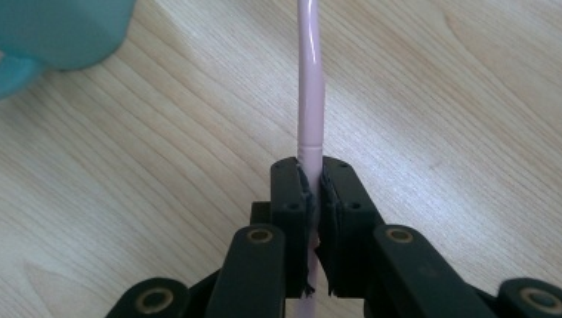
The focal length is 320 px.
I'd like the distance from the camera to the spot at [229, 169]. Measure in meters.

0.161

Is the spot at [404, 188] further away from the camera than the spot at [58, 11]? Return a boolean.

True

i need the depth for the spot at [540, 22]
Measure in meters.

0.163

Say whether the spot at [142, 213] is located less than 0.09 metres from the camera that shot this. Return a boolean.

False

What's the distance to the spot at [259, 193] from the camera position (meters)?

0.159

